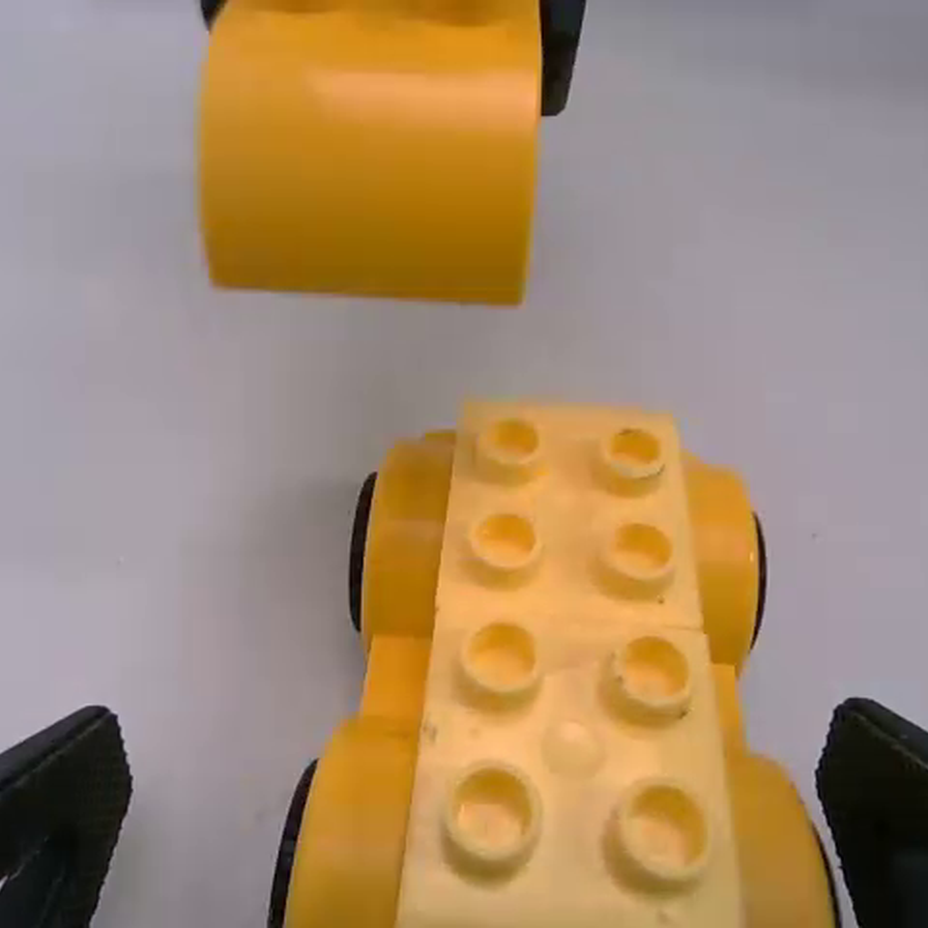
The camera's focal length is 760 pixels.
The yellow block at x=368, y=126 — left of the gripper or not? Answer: Yes.
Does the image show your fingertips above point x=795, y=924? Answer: Yes.
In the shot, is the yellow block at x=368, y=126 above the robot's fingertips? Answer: Yes.
